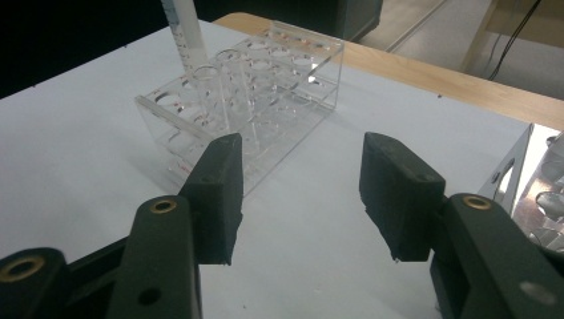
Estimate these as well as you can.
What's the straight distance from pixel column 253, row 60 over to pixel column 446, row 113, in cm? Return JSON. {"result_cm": 20.0}
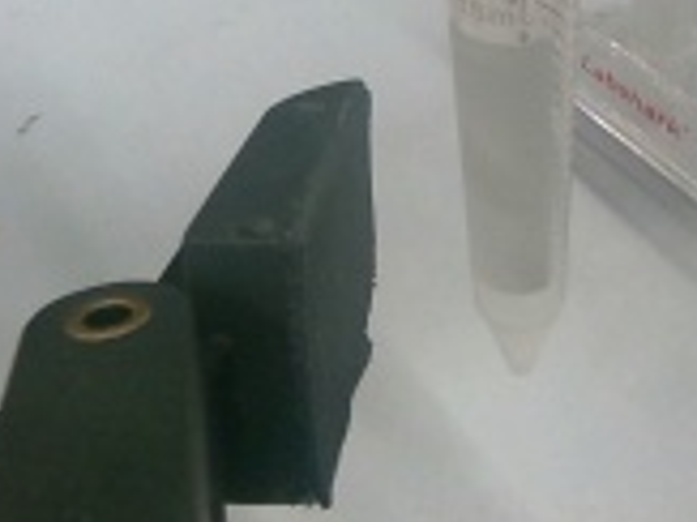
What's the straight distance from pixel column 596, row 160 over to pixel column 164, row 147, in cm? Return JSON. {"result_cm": 12.7}
